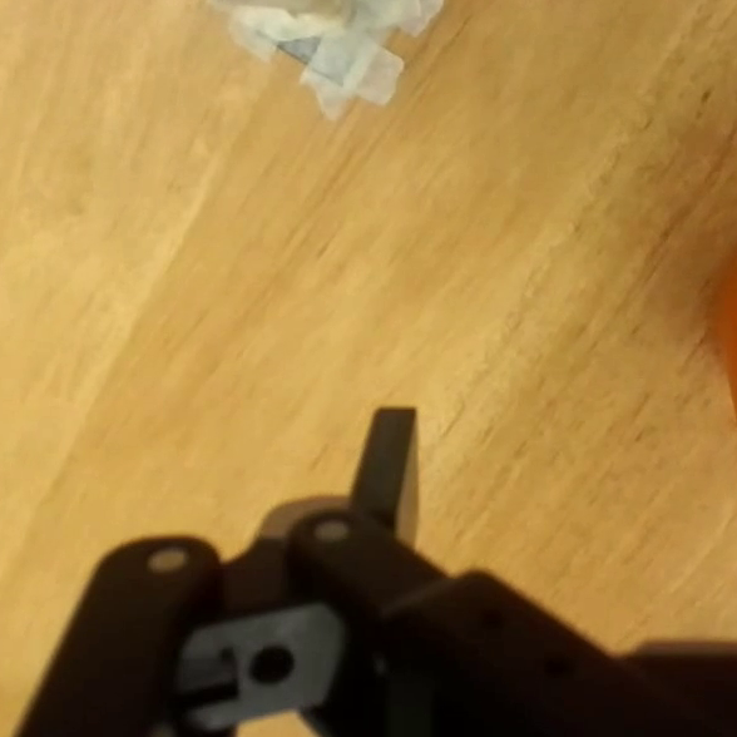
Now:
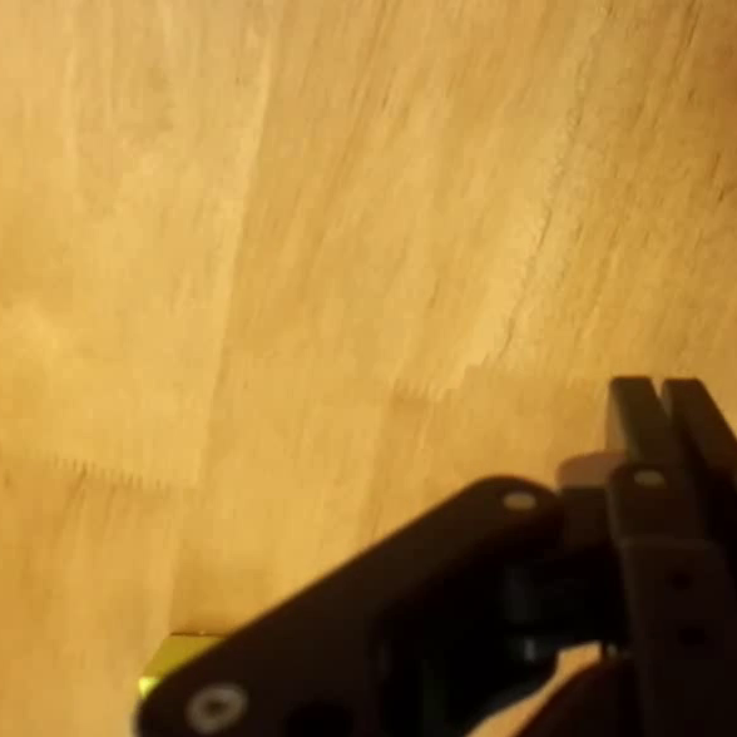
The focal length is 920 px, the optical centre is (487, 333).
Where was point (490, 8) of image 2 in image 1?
[458, 191]
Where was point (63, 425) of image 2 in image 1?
out of view
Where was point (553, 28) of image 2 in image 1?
[516, 229]
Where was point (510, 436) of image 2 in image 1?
hidden
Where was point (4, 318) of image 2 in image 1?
out of view
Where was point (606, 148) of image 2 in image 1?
[537, 359]
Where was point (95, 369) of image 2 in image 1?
out of view
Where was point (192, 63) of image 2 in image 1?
[125, 154]
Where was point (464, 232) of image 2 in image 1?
[368, 402]
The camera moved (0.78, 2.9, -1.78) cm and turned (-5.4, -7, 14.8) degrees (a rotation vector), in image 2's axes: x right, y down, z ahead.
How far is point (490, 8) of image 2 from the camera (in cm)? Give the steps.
In image 1: (458, 191)
Lens distortion: small
Without the rotation = (458, 191) rotated by (5.4, 7, -14.8) degrees = (523, 99)
Disparity in y = 99 - 8 = 91 px
Pixels from centre = 99 - 333 = -234 px
Depth = (focal length * move down - pixels from centre * move ahead) / disparity = (920 * 2.9 - (-234) * (-1.78)) / 91 = (2668 - 416.52) / 91 = 2251.48 / 91 = 24.7 cm
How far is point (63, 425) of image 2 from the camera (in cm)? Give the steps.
In image 1: out of view, so can't triangulate
Depth by eye: about 30.8 cm
